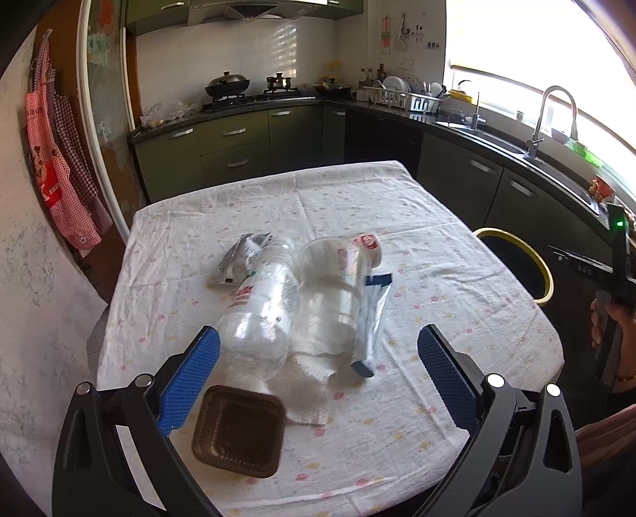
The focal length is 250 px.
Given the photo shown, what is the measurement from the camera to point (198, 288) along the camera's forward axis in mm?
285

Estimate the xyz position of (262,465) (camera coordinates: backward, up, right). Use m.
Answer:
(-0.143, -0.164, -0.043)

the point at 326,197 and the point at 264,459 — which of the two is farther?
the point at 326,197

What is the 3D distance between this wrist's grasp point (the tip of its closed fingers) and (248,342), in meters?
0.063

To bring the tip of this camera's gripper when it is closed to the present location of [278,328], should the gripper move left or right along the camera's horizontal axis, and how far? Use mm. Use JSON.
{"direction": "left", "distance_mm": 27}

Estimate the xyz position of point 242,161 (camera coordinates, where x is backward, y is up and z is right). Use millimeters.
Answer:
(-1445, 656, -474)

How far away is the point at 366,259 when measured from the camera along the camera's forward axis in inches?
9.72

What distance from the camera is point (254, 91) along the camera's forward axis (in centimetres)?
154.4

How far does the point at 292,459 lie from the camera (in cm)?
14.9

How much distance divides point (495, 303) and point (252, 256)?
32.6 centimetres

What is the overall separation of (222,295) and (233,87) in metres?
1.596

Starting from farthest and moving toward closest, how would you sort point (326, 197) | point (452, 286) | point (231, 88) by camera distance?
point (231, 88)
point (326, 197)
point (452, 286)

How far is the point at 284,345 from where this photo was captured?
0.591 ft

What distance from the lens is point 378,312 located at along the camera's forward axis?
0.234m

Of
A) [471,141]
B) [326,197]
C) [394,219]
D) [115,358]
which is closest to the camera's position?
[115,358]

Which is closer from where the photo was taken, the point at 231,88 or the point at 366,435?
the point at 366,435

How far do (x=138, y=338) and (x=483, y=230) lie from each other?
0.661m

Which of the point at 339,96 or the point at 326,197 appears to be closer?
the point at 326,197

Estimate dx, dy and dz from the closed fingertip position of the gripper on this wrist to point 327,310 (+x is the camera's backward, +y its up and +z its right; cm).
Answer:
(-7.5, -0.6, 1.1)

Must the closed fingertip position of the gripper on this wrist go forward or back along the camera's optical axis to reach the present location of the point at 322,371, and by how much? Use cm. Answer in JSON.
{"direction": "forward", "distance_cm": 6.0}

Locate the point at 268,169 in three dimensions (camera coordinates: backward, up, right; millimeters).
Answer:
(-1561, 633, -321)

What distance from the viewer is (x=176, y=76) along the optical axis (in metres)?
1.199

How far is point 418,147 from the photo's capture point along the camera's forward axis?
3.098ft

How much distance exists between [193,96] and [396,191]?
1.787 m

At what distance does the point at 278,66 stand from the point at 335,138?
0.901m

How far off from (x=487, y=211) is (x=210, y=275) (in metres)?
0.942

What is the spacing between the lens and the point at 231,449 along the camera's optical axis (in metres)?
0.152
